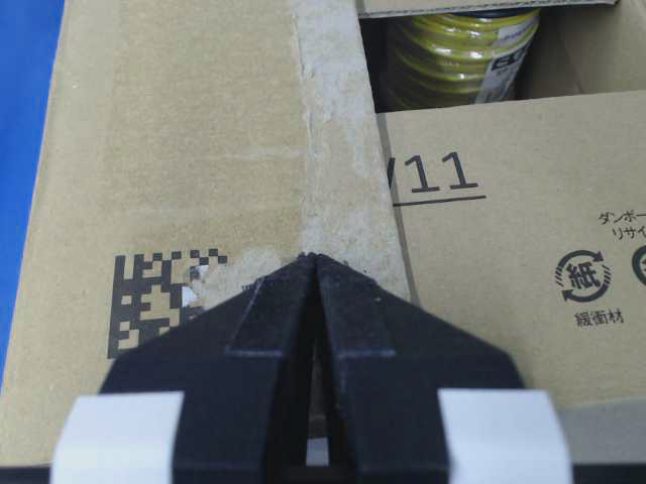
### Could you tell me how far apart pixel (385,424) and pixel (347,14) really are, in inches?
approximately 5.2 inches

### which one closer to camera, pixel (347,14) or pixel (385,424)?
pixel (385,424)

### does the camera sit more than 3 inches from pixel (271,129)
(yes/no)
yes

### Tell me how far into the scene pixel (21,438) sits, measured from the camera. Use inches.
approximately 4.8 inches

